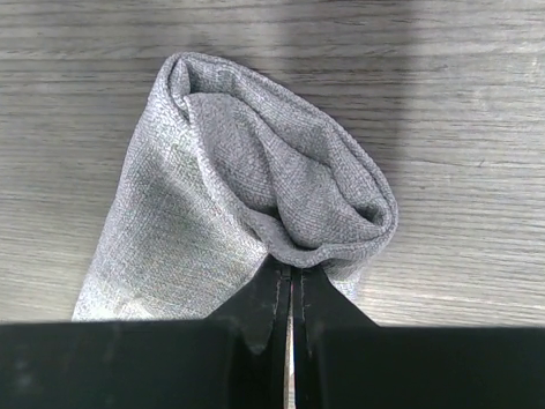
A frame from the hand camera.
what is distance of the point at (513, 242) to the camera
[cm] Reply in plain English.
Answer: Somewhere near 13.5 cm.
Could you estimate how far the point at (440, 4) is from the camera in cm? Reply in plain English.
Answer: About 10.5 cm from the camera.
Looking at this photo, what's the depth of the napkin near (244, 192) in cm? Reply in plain English.
Answer: 12.6 cm, roughly.
Which object, the point at (275, 187) or the point at (64, 387), has more distance to the camera? Reply in plain English.
Answer: I'd go with the point at (275, 187).
If I drew a straight line from the point at (64, 387) to the napkin near (244, 192), how long would it be in cm? Reply in plain English.
Answer: approx 9.5 cm
As seen in the photo, which lies farther from the camera: the point at (397, 82) or the point at (84, 328)? Reply in plain English.
Answer: The point at (397, 82) is further away.
Guess how far the point at (522, 229) is from the lens. [cm] Reply in plain English.
Answer: It's 13.1 cm away.
